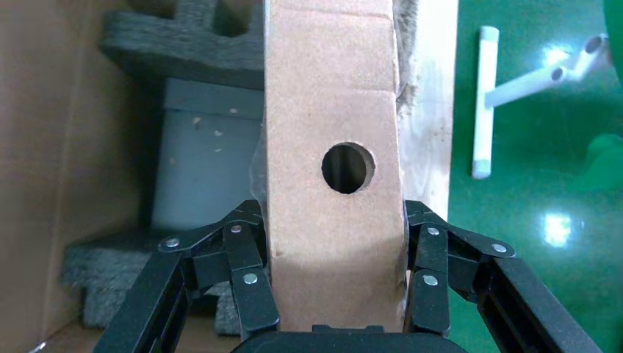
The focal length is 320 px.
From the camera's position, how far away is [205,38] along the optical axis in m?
0.36

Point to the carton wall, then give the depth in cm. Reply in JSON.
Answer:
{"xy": [45, 147], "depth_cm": 27.8}

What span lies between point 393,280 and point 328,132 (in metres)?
0.06

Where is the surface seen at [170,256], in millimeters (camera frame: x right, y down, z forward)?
(-45, 24, 101)

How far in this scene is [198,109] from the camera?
43.6 centimetres

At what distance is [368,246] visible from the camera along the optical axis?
117 millimetres

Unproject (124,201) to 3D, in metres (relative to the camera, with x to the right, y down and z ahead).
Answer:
(-0.237, 0.026, 0.398)

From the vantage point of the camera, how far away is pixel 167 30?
350mm

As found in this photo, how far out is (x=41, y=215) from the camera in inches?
11.04

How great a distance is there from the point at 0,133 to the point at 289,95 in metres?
0.26

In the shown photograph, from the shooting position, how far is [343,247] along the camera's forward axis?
0.380 feet

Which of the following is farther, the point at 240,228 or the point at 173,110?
the point at 173,110

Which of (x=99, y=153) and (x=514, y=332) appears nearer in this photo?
(x=514, y=332)

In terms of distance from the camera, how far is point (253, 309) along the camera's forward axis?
81 millimetres

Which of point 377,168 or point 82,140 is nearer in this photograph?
point 377,168

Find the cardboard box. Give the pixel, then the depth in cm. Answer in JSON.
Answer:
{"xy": [333, 110], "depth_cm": 11.7}

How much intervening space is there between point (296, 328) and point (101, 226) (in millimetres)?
342

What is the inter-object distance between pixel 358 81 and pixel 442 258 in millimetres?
69

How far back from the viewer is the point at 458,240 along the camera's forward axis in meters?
0.12
